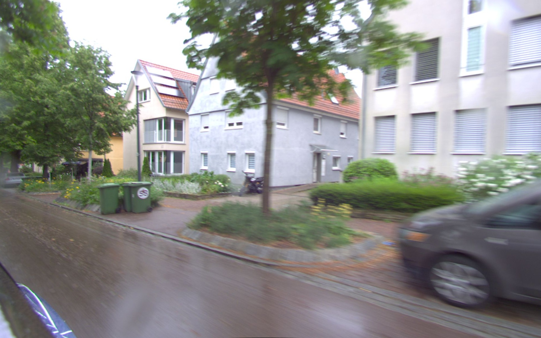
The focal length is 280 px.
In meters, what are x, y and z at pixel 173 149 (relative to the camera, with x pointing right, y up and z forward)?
(-7.90, 1.58, 24.02)

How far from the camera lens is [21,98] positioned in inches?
778

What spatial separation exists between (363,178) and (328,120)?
10.5 m

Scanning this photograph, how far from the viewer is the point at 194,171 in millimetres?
20751

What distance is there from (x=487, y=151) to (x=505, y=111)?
1378mm

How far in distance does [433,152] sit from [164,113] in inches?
789

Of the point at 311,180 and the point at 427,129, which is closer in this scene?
the point at 427,129

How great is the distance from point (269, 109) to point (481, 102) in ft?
27.6

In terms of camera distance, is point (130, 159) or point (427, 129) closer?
point (427, 129)

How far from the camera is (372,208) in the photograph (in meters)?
8.05

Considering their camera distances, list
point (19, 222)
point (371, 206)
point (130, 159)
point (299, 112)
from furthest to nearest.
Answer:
point (130, 159) > point (299, 112) > point (19, 222) > point (371, 206)

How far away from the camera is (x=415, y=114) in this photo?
1137cm

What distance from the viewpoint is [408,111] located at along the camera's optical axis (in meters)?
11.4

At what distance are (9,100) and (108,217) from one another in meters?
15.3

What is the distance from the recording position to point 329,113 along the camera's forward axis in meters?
20.0

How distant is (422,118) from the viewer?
11.2m

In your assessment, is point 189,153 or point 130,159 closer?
point 189,153

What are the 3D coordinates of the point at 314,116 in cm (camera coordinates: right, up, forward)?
(331, 343, 1936)

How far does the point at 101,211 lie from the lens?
9884mm

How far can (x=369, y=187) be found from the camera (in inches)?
335

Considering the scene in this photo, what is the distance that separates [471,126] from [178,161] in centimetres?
2482

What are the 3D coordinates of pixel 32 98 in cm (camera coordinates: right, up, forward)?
(-1758, 510, 2118)

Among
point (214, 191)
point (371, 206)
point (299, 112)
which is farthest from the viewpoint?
point (299, 112)
